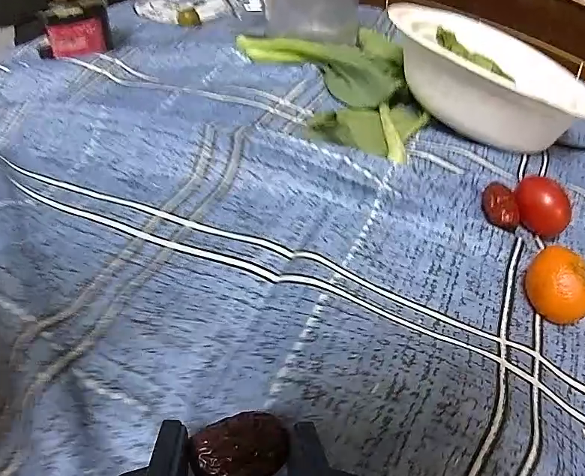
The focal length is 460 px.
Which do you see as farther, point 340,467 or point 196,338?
point 196,338

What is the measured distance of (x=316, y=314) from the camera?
15.6cm

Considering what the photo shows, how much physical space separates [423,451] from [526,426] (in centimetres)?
3.7

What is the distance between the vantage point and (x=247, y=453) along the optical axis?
0.107 metres

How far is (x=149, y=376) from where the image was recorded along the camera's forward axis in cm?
14.0

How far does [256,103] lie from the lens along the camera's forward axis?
0.285m

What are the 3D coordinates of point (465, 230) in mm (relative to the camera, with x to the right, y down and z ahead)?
(80, -6, 204)

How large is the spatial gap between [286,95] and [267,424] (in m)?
0.236

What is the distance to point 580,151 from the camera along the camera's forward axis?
0.951 ft

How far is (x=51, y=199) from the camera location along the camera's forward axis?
211 mm

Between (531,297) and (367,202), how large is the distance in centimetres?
8.6

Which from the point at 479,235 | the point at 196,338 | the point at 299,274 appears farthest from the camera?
the point at 479,235

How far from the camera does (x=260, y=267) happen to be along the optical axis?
17.9cm

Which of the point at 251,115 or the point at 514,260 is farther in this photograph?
the point at 251,115

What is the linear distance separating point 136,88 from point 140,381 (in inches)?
9.27

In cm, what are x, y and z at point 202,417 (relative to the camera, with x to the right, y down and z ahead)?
(-2.7, 5.4, 13.0)

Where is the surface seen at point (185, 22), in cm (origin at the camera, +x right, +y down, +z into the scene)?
(-10.1, -22.6, 42.9)

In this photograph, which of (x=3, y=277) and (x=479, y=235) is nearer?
(x=3, y=277)

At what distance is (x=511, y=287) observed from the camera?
185mm

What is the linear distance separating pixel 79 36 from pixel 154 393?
13.35 inches

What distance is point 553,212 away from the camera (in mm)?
201

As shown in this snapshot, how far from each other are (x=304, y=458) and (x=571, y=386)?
0.389 ft

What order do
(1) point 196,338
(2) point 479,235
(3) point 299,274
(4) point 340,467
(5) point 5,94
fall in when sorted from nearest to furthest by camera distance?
(4) point 340,467, (1) point 196,338, (3) point 299,274, (2) point 479,235, (5) point 5,94
